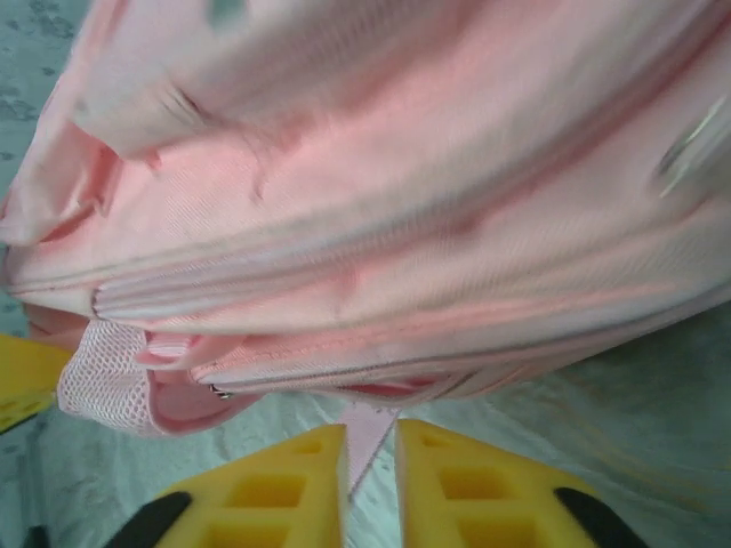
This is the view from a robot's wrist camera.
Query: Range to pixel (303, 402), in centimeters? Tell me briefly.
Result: Pixel (303, 402) is at a depth of 20.2 cm.
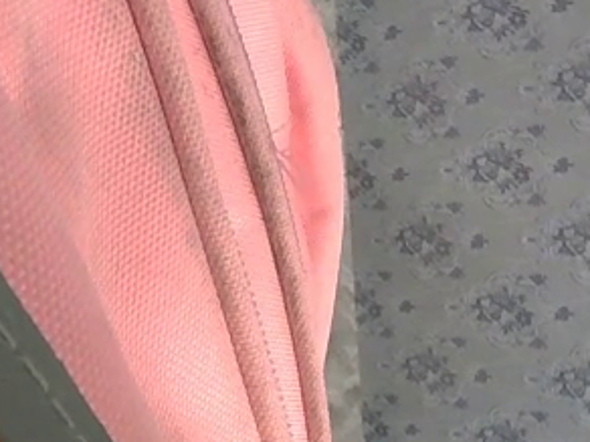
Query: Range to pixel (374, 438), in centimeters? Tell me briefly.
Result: Pixel (374, 438) is at a depth of 74.4 cm.
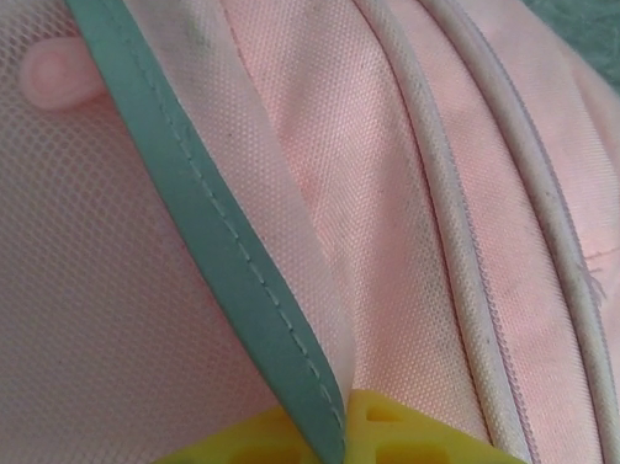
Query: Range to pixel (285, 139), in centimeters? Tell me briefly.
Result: Pixel (285, 139) is at a depth of 9.6 cm.
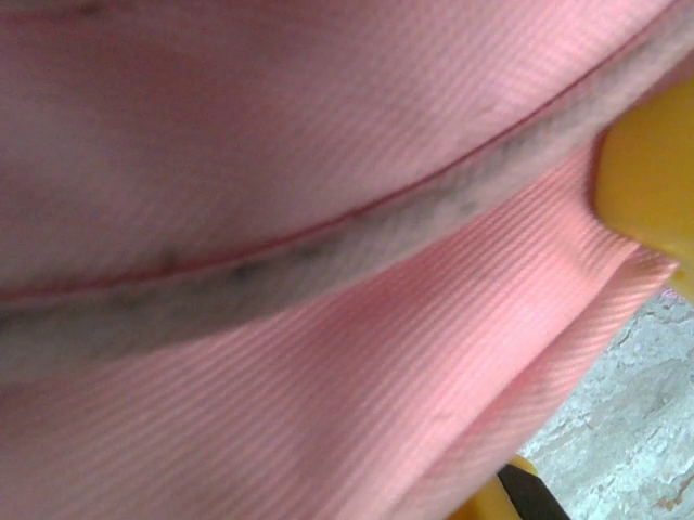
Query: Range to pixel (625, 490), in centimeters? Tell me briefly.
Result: Pixel (625, 490) is at a depth of 12.5 cm.
